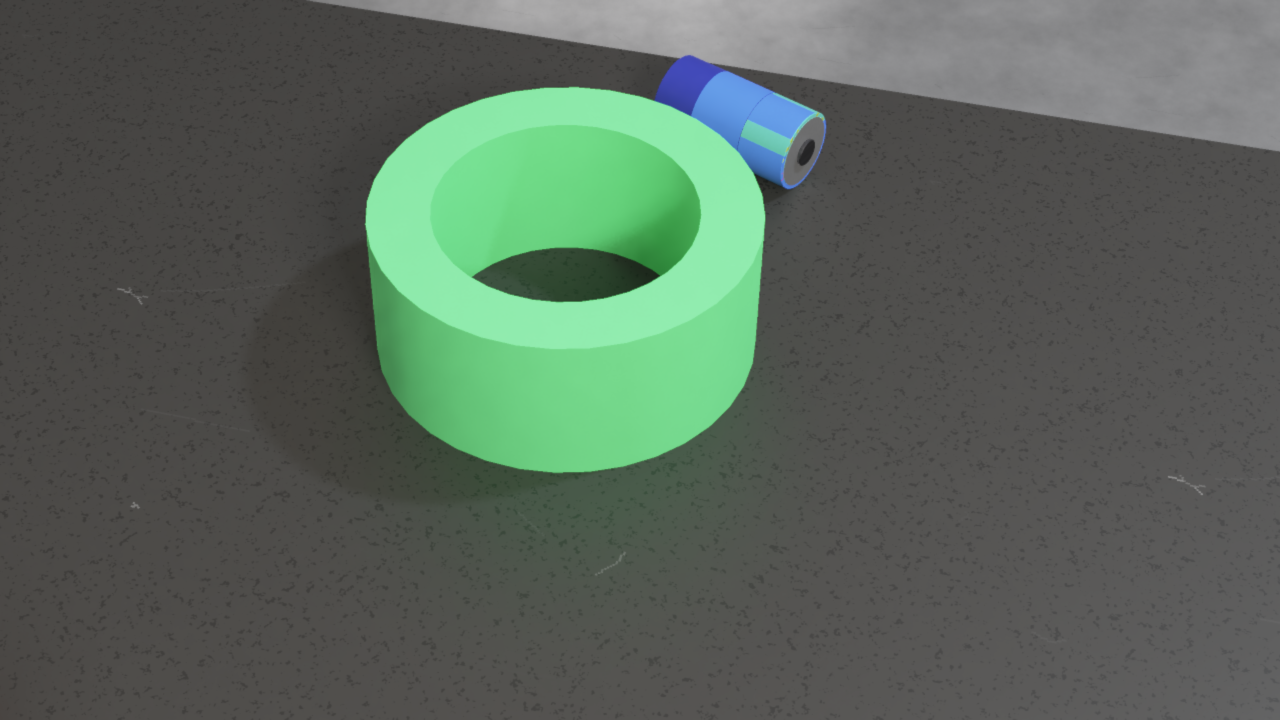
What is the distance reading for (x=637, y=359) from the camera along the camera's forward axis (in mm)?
566

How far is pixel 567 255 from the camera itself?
0.656 metres

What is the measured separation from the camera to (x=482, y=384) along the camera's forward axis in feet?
1.880

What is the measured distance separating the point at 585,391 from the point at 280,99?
0.198m

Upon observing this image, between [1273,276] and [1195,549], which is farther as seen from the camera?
[1273,276]

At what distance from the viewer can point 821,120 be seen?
67.4 cm

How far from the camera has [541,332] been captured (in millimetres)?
562

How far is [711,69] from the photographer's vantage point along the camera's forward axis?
0.682 meters

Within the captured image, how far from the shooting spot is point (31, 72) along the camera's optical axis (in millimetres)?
716

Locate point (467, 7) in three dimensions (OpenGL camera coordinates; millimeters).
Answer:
(-153, 313, -1895)

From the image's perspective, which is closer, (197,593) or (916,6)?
(197,593)

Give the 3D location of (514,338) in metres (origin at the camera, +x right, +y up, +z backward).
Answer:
(-0.033, 0.006, -0.560)

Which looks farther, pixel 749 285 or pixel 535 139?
pixel 535 139

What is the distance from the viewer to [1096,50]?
73.51 inches

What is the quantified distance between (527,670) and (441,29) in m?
0.277

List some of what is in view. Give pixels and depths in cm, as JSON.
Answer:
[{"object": "battery", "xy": [747, 119], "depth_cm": 66.8}]

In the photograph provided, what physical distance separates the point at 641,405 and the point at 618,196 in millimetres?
86

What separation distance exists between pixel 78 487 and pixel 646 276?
0.589ft
